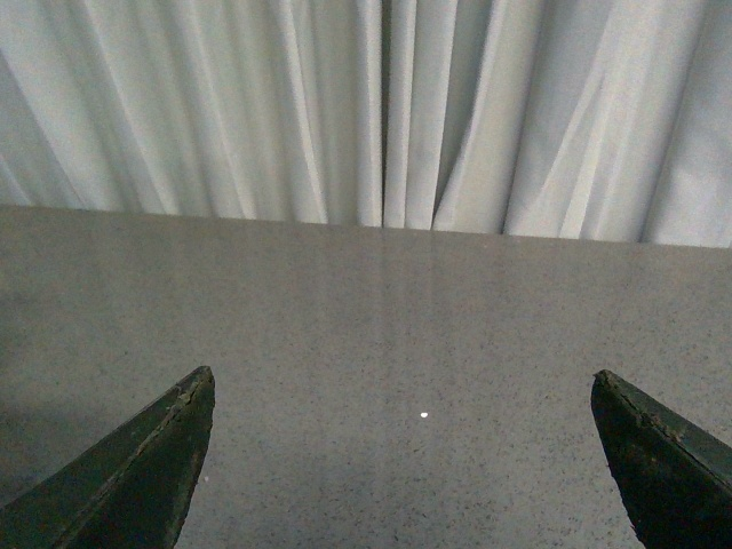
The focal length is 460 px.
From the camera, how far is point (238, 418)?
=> Roughly 397 millimeters.
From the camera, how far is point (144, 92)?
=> Roughly 663 millimeters.
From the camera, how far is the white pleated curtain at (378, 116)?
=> Roughly 602 millimeters.
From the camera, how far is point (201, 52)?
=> Roughly 595 millimeters.
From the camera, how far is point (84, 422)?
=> Roughly 397 millimeters.
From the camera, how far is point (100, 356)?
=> Roughly 469 millimeters.
